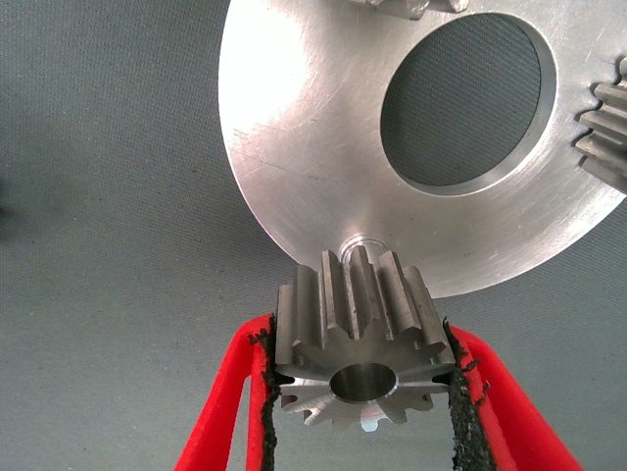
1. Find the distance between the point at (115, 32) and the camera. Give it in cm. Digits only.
9.5
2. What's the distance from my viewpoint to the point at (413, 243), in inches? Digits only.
5.2
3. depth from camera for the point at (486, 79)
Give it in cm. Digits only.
11.2
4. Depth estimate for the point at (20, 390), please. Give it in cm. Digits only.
16.3
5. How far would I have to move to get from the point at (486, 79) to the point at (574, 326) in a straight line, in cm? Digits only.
13.2
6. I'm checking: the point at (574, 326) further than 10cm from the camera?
yes
